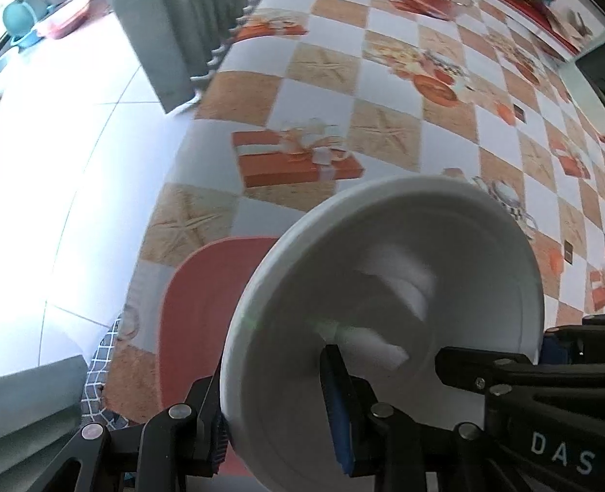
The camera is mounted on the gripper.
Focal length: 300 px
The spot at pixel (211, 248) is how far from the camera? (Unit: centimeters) 17.9 centimeters.
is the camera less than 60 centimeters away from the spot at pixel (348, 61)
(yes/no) Yes.
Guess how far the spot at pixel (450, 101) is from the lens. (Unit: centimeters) 26.8 centimeters.
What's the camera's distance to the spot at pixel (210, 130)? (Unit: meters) 0.232 meters.
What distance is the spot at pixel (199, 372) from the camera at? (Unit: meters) 0.165 meters.
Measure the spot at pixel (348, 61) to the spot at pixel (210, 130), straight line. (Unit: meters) 0.158 meters.
